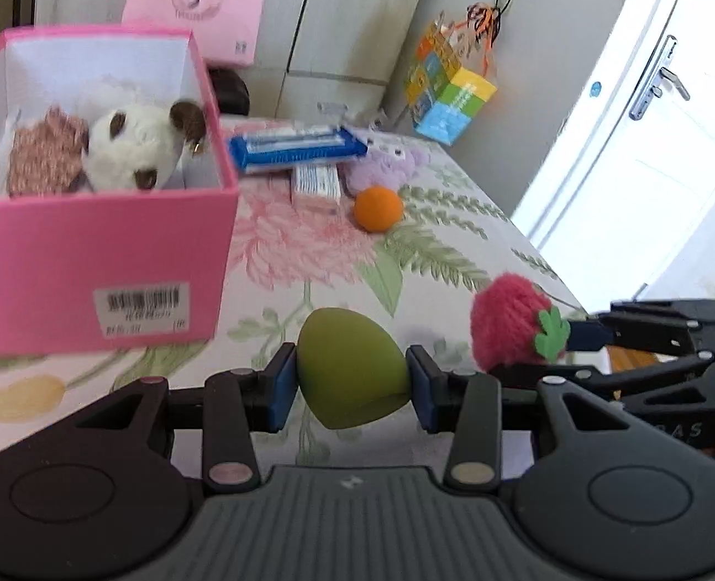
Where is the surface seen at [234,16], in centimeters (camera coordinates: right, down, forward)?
(-26.9, -59.4, 72.9)

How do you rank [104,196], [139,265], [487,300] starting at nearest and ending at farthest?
[104,196] → [139,265] → [487,300]

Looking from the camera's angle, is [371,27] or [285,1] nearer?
[285,1]

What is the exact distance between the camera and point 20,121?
29.0 cm

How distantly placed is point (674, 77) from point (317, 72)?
943 mm

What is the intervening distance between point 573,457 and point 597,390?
0.334 ft

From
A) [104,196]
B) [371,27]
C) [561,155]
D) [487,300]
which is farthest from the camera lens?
[371,27]

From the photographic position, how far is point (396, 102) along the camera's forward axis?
1.184 m

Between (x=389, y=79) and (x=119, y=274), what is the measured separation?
1238 mm

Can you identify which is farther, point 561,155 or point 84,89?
point 561,155

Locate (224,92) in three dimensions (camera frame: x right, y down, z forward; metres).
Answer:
(-0.293, -0.432, 0.797)

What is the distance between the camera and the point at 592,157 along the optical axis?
75.7 cm

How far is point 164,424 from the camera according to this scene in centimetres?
8.3

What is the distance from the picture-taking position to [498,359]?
0.192 meters

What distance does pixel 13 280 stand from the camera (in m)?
0.139

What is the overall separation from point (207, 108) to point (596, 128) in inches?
30.90

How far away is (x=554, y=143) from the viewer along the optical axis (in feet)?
2.333

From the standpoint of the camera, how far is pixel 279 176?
38.1cm

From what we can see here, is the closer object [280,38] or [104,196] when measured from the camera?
[104,196]

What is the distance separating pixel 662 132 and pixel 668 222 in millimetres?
446

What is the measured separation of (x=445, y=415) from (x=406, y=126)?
116.7 centimetres

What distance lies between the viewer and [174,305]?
7.75 inches

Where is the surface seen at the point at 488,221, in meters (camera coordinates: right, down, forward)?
(0.150, -0.077, 0.452)
